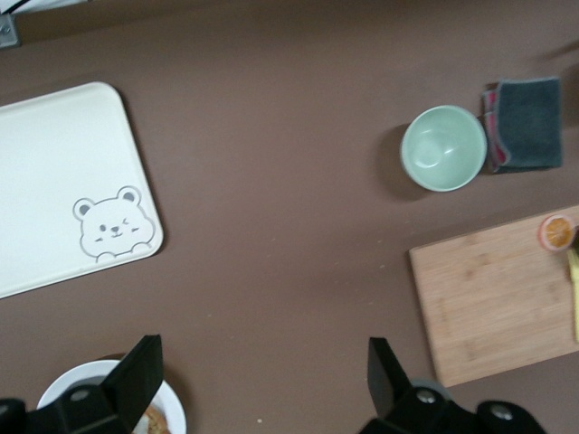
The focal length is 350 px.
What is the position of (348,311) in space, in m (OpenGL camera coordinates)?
(0.092, -0.150, -0.565)

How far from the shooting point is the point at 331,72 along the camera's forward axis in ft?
1.748

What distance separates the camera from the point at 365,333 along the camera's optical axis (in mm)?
569

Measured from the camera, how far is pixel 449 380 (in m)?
0.570

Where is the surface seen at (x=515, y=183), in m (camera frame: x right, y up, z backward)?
(0.360, 0.057, -0.559)

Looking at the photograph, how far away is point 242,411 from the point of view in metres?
0.572

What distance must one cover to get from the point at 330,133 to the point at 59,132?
1.342 ft

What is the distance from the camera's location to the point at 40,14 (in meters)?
0.507

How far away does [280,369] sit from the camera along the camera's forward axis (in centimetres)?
56.8

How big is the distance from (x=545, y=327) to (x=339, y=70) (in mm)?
532

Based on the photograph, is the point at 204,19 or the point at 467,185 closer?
the point at 204,19

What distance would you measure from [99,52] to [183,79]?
129 mm

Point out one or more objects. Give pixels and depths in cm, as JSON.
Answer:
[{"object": "plate", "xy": [86, 378], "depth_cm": 52.9}]

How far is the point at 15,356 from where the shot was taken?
0.549 m

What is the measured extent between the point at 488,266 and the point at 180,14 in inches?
24.11

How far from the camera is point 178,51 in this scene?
0.521m
